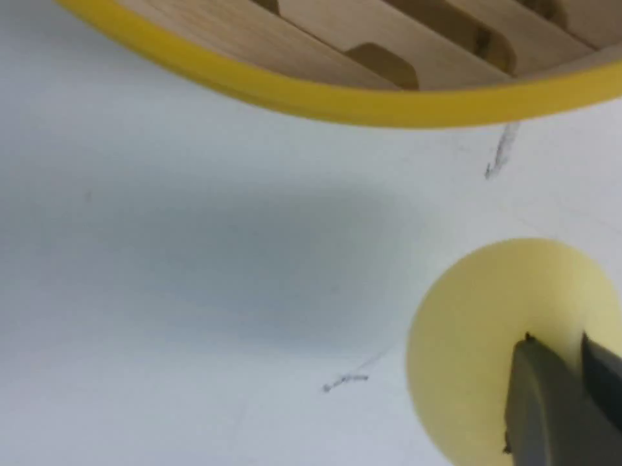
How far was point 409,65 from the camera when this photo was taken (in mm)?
144

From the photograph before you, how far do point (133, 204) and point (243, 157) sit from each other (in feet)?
0.14

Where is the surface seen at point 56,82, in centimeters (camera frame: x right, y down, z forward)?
(-8.0, -4.7, 18.7)

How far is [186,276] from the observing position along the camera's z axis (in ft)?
0.67

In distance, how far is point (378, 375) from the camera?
20.7cm

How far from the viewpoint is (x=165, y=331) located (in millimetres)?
212

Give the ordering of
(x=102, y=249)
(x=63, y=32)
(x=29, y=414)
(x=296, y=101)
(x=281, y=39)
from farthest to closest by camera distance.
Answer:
(x=29, y=414) > (x=102, y=249) > (x=63, y=32) > (x=281, y=39) > (x=296, y=101)

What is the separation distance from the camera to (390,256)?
19.2 cm

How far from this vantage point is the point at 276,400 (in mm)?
215

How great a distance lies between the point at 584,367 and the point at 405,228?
0.10 meters

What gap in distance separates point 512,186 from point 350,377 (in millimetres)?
86

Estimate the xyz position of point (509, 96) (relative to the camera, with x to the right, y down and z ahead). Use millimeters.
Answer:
(36, -25, 108)

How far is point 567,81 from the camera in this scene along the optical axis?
10.8 centimetres

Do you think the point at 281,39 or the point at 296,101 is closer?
the point at 296,101

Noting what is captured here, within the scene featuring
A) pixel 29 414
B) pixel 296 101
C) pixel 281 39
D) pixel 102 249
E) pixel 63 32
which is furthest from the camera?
pixel 29 414

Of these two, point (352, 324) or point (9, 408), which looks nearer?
point (352, 324)

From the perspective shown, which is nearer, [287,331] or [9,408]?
[287,331]

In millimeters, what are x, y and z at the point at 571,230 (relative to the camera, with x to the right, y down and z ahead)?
(81, -1, 181)

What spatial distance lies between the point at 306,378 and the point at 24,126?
127 millimetres

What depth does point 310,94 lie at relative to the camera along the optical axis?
0.364 feet

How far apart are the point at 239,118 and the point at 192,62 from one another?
0.07m

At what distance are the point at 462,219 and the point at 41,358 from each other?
16.2 cm

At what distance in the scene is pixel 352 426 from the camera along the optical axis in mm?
215
